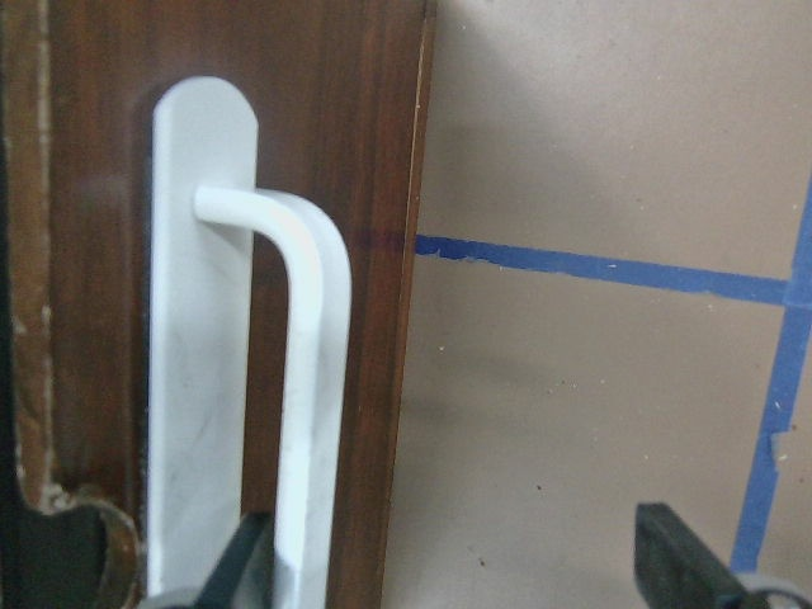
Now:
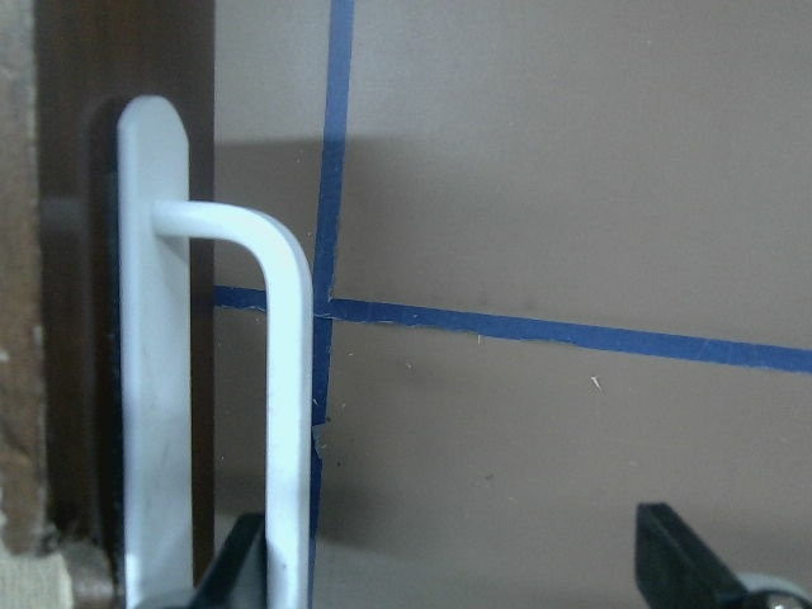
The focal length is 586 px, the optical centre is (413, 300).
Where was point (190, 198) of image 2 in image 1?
moved
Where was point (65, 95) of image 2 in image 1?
moved
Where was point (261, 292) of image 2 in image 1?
[721, 274]
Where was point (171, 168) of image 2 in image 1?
moved
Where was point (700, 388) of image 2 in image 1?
out of view
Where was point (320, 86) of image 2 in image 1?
out of view
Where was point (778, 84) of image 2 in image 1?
out of view
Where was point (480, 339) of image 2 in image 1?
out of view
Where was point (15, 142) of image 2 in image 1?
moved
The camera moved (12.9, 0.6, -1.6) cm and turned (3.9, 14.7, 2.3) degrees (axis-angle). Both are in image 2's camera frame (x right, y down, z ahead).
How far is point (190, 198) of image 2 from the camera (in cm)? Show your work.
In image 1: it moved, so can't triangulate
Depth ≈ 14.9 cm
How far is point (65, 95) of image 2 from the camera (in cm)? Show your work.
In image 1: it moved, so can't triangulate
Depth ≈ 11.2 cm
